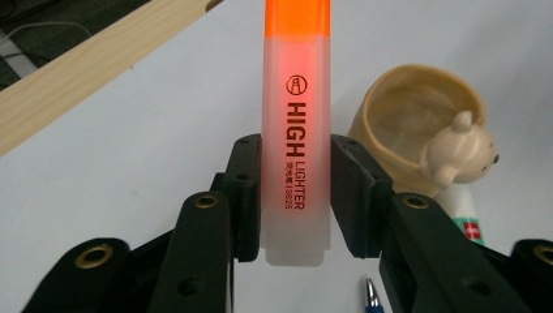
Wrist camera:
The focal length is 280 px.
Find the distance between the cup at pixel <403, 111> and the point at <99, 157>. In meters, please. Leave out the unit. 0.240
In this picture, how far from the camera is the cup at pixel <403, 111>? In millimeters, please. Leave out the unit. 201
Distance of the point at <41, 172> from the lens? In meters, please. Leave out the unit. 0.223
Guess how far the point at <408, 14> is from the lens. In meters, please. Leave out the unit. 0.319
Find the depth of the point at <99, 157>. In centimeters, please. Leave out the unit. 23.0
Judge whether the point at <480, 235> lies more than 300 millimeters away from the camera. no
